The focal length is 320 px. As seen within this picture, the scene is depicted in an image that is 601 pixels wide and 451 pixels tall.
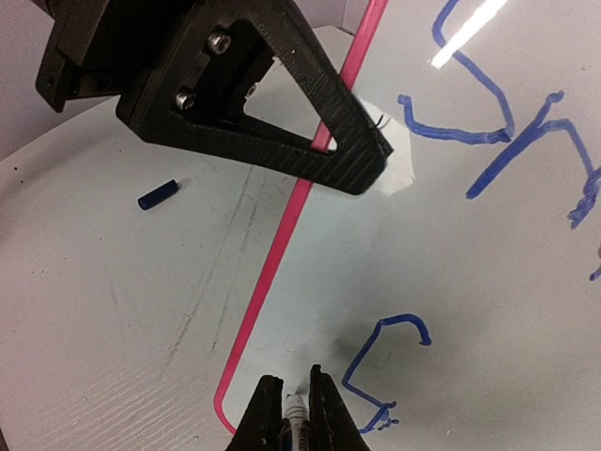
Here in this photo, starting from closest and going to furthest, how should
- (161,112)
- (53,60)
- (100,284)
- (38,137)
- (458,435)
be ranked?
(53,60) < (161,112) < (458,435) < (100,284) < (38,137)

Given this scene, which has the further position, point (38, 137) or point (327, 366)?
point (38, 137)

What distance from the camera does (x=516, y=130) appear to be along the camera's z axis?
83 millimetres

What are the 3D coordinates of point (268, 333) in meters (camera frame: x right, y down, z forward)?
(-0.012, 0.050, 0.145)

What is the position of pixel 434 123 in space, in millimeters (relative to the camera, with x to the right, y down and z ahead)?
(45, -33, 93)

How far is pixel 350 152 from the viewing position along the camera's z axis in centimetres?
9.9

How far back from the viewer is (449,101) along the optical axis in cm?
8.9

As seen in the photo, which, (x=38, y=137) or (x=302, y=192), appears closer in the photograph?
(x=302, y=192)

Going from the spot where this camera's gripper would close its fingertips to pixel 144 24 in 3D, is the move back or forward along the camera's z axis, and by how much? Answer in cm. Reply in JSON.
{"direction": "back", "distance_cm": 1.8}

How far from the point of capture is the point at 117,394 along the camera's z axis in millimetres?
198

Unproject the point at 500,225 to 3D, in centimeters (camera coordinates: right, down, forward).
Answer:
(6.8, -0.1, 9.2)

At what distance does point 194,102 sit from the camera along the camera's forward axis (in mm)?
99

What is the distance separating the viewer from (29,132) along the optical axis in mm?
353

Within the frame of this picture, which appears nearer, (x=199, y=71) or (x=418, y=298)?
(x=199, y=71)

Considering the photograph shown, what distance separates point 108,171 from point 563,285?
395mm

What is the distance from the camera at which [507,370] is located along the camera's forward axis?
0.101m

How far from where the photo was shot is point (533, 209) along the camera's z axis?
86mm

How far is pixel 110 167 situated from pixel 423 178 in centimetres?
34.2

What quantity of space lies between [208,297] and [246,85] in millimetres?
184

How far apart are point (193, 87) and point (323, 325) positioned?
0.338ft

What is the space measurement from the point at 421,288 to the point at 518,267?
37 mm

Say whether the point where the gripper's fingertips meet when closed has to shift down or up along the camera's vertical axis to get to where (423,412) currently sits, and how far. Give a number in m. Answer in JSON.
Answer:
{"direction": "down", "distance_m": 0.033}

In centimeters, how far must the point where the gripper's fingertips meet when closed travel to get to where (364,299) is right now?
4.3

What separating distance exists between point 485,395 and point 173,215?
11.15 inches

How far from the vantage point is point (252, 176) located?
1.079ft

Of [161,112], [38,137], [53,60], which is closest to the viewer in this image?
[53,60]

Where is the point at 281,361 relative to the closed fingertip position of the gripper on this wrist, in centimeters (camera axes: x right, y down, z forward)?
(-0.8, 1.4, 5.3)
